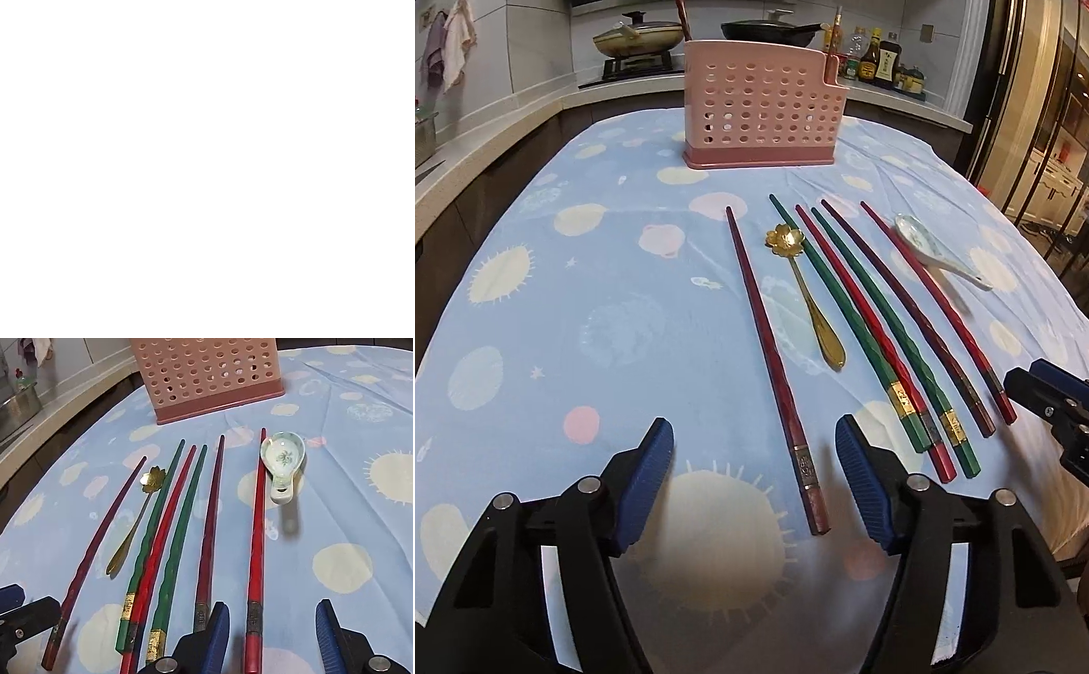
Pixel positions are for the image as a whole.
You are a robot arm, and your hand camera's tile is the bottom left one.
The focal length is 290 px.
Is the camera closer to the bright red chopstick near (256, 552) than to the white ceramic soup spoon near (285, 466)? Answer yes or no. Yes.
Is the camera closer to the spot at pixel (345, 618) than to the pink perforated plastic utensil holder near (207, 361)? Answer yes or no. Yes.
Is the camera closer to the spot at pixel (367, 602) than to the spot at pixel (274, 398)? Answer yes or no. Yes.
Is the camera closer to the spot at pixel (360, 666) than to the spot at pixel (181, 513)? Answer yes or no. Yes.
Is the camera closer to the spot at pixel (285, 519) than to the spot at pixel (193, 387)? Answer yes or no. Yes.
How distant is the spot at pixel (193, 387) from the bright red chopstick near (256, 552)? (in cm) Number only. 27.6
